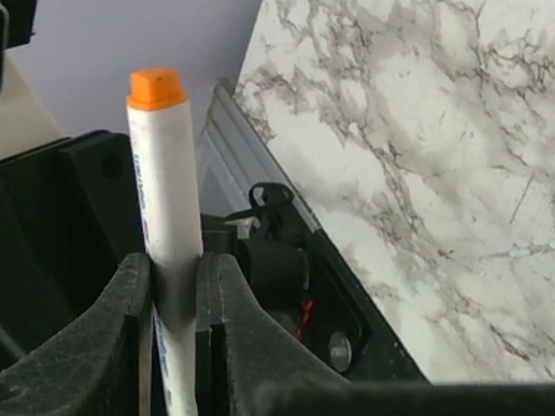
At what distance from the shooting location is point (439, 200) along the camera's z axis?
425mm

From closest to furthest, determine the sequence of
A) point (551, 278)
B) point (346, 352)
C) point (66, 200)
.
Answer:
point (66, 200) → point (551, 278) → point (346, 352)

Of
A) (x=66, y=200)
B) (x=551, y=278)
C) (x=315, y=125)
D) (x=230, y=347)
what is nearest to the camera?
(x=230, y=347)

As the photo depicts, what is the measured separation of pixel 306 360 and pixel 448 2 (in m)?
0.384

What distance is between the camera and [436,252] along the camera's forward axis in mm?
428

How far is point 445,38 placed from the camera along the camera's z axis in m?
0.424

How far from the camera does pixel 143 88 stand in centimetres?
13.0

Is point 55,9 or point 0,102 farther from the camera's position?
point 55,9

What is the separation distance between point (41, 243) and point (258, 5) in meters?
0.588

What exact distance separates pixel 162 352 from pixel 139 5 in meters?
0.589

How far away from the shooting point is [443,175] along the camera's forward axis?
422 mm

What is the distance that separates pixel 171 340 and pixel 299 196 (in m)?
0.445

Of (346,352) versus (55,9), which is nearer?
(346,352)

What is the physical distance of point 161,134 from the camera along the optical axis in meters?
0.131

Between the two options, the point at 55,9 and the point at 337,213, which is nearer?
the point at 337,213

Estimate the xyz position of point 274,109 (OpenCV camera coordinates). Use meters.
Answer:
(-0.004, -0.097, 0.630)

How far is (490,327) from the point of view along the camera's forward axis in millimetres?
386

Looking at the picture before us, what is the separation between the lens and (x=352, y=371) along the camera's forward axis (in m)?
0.504

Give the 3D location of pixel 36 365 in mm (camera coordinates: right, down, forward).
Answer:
(-31, 20, 80)

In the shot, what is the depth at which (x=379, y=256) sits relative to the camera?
0.480 meters

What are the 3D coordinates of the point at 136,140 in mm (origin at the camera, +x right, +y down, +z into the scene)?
(-30, -14, 134)

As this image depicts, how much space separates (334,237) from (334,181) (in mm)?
46

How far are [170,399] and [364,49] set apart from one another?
40.0 cm
